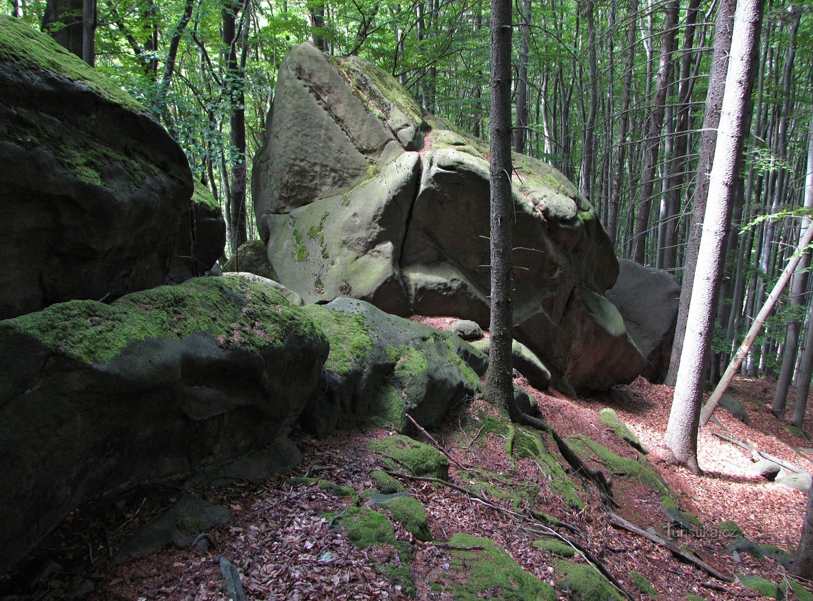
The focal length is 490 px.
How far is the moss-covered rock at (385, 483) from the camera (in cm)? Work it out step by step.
Endpoints: (372, 471), (404, 492)
Real size ~ 32.7 cm
Apparent size = sqrt((404 - 372)**2 + (492 - 471)**2) = 38 px
Distance from the camera = focal length * real size / apparent size = 490 * 32.7 / 38 = 421.7 cm
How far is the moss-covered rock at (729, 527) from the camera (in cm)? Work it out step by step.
Endpoints: (719, 523), (743, 535)
Real size ~ 37.8 cm
Apparent size = sqrt((743 - 719)**2 + (535 - 523)**2) = 27 px
Distance from the camera = focal length * real size / apparent size = 490 * 37.8 / 27 = 686.0 cm
